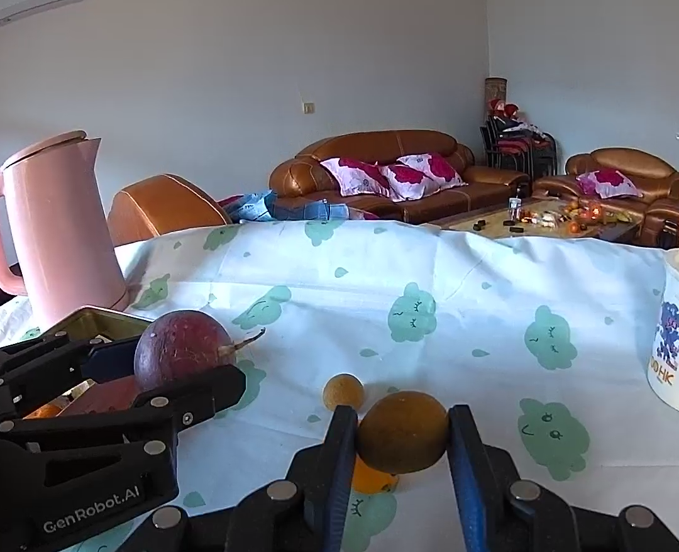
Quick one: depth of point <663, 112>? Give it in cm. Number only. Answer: 252.5
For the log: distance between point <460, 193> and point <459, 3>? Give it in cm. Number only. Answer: 259.3
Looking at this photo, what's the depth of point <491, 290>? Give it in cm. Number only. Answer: 31.7
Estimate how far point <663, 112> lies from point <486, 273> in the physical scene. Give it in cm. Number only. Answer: 403.8
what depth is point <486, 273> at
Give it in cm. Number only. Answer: 32.7
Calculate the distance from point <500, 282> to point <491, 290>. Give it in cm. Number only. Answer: 1.1
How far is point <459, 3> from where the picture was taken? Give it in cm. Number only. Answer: 340.8
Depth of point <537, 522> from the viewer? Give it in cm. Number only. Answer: 5.6
